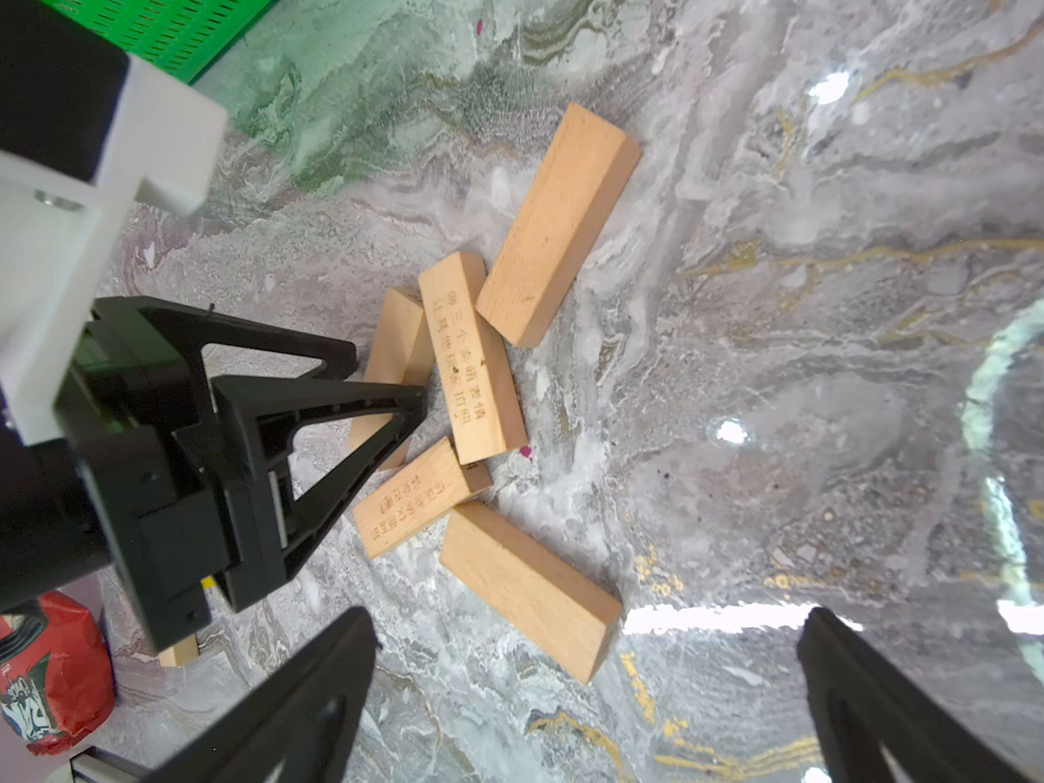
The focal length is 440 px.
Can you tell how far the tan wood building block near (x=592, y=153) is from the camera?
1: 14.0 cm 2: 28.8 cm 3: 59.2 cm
1

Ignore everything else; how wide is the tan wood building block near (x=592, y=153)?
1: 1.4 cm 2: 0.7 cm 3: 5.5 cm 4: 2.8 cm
4

